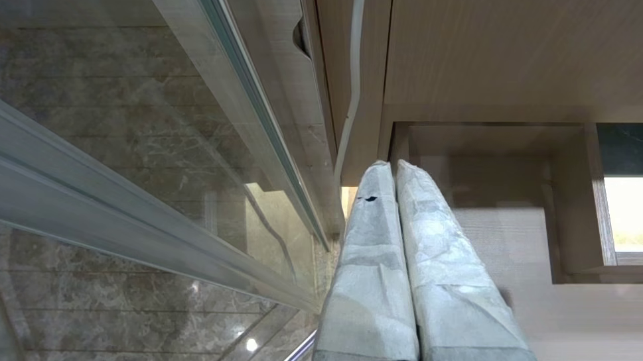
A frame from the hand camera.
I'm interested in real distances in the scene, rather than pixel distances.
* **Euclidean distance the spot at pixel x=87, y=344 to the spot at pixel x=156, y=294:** 6.0 inches.
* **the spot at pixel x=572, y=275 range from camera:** 24.3 inches.
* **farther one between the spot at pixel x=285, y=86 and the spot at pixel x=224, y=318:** The spot at pixel x=224, y=318.
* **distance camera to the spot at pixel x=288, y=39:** 12.2 inches.
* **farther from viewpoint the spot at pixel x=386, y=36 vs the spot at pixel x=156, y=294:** The spot at pixel x=156, y=294.
